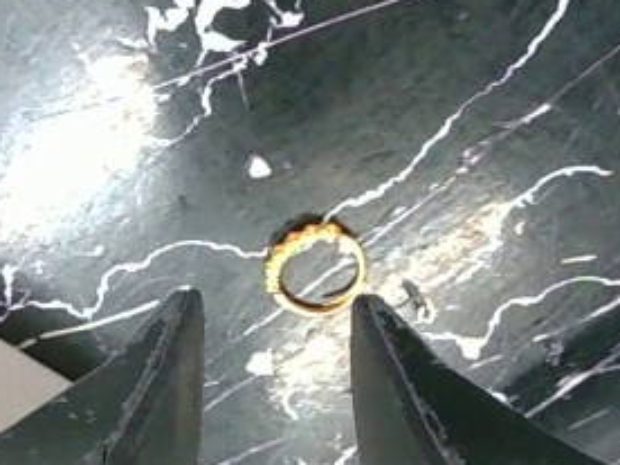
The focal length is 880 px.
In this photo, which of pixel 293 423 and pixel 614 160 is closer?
pixel 614 160

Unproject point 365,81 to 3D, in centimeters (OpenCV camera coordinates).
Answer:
(1.1, -3.1, 18.0)

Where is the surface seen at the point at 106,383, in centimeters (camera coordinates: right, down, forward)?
(-2.3, 1.7, 10.1)

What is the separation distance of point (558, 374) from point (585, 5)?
88 millimetres

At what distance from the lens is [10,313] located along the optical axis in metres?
0.20

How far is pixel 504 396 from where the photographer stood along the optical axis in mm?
215

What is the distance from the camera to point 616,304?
0.21 meters

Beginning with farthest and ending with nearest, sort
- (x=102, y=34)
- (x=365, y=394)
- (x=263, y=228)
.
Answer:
(x=263, y=228)
(x=102, y=34)
(x=365, y=394)

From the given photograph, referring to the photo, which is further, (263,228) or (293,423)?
(293,423)

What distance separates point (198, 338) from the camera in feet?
0.43

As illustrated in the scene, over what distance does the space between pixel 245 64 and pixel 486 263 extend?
7.0 centimetres

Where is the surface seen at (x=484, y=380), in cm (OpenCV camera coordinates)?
(4.1, 3.5, 21.3)

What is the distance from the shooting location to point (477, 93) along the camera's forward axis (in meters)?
0.18

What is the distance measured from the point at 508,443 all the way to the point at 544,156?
11.5 centimetres

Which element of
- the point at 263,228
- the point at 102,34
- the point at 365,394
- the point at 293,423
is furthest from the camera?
the point at 293,423

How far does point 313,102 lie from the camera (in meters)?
0.18

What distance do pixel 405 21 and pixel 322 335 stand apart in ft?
0.24

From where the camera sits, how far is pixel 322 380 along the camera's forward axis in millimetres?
210

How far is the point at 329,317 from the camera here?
0.20 metres

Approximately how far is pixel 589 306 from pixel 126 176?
10.9 centimetres

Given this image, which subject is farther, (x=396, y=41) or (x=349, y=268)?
(x=349, y=268)

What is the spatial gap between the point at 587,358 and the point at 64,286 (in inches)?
4.84

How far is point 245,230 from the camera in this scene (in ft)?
0.63
